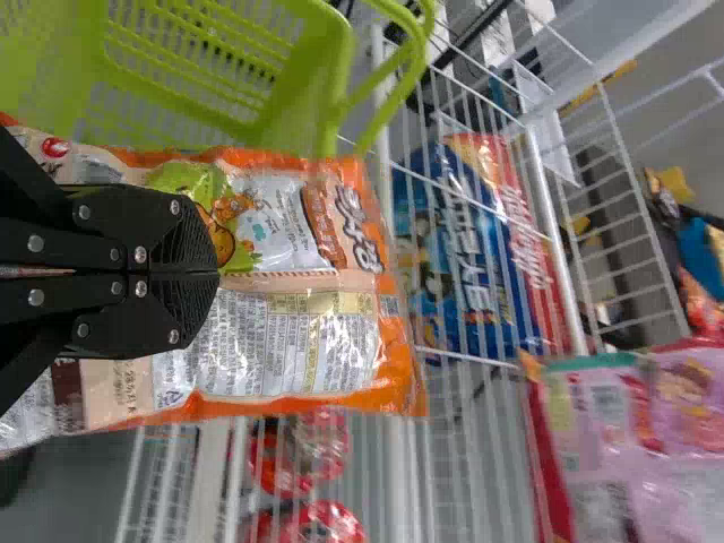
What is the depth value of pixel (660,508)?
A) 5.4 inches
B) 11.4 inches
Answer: B) 11.4 inches
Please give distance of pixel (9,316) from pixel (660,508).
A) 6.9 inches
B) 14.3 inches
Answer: B) 14.3 inches
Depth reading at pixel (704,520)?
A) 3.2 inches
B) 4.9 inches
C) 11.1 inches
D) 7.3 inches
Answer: C) 11.1 inches
